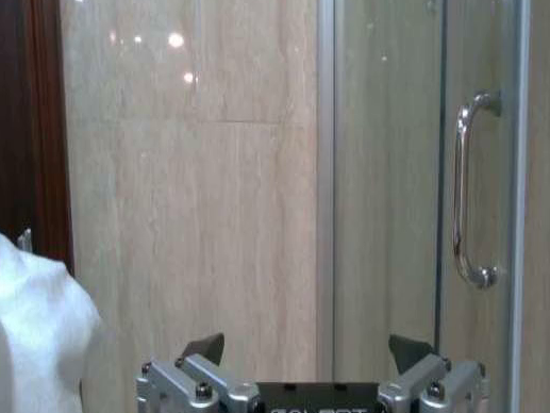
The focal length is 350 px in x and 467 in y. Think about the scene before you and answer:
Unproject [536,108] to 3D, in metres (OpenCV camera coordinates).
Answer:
(0.675, -0.190, 0.868)

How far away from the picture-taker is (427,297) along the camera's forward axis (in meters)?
0.422

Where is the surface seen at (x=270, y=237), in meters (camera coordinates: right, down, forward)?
(-0.006, 0.051, 0.753)

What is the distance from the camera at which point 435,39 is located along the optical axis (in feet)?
1.339

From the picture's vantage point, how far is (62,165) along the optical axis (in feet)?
2.188

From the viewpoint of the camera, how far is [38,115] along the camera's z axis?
2.172 ft

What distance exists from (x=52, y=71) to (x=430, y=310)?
70.5 centimetres

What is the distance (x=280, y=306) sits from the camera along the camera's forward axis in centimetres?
76.1

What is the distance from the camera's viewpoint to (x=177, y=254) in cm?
72.3

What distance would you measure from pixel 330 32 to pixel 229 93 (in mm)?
234

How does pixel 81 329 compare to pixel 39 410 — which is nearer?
pixel 39 410

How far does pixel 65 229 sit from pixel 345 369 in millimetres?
607

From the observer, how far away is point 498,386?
34.4 centimetres

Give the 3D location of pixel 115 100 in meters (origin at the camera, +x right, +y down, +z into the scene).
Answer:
(-0.309, -0.154, 0.698)

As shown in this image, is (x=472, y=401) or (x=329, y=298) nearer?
(x=472, y=401)

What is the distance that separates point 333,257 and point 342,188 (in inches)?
4.42

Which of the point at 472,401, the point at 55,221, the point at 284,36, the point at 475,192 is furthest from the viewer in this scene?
the point at 284,36

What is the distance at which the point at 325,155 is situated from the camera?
2.448 feet

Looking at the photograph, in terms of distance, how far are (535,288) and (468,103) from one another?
2.466ft

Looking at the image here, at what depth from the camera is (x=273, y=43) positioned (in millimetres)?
746

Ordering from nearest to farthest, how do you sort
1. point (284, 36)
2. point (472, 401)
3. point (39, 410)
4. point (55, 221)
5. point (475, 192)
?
1. point (472, 401)
2. point (39, 410)
3. point (475, 192)
4. point (55, 221)
5. point (284, 36)

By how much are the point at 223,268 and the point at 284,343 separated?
185mm

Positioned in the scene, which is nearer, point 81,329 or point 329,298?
point 81,329
